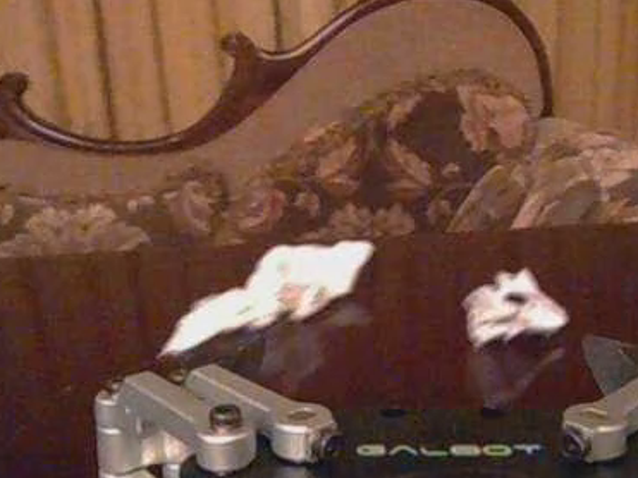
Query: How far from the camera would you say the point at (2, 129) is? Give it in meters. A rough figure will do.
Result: That's 1.76 m.
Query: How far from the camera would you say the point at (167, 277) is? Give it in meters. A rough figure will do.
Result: That's 0.53 m.
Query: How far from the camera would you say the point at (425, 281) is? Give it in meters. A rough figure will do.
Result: That's 0.49 m.
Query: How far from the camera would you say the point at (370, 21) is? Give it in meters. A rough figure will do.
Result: That's 1.66 m.
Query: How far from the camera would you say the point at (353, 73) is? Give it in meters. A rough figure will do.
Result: That's 1.65 m.
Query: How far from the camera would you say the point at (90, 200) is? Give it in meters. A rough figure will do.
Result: That's 1.60 m.
